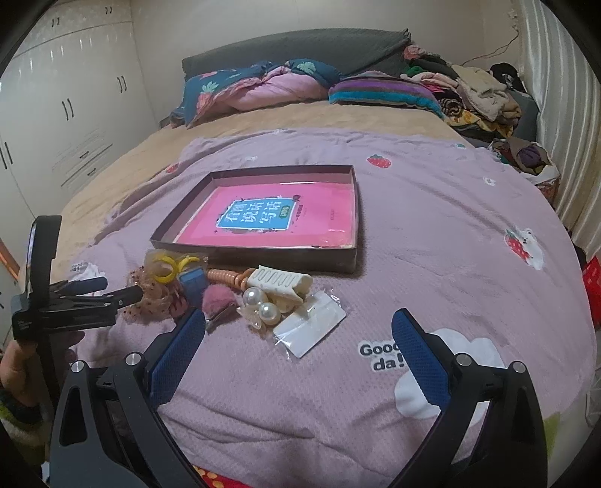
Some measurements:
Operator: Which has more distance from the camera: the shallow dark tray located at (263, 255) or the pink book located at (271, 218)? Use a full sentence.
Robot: Of the pair the pink book located at (271, 218) and the shallow dark tray located at (263, 255), the one farther out is the pink book.
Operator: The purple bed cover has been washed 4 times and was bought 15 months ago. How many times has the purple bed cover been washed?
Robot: The purple bed cover has been washed 4 times.
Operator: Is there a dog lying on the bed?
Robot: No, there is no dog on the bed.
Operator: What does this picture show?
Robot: A gripper with blue pads reaches over a bed where a shallow box with a pink interior sits beside a pile of small hair accessories, while a hand holds another gripper at the left.
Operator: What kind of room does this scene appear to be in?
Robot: It appears to be a bedroom.
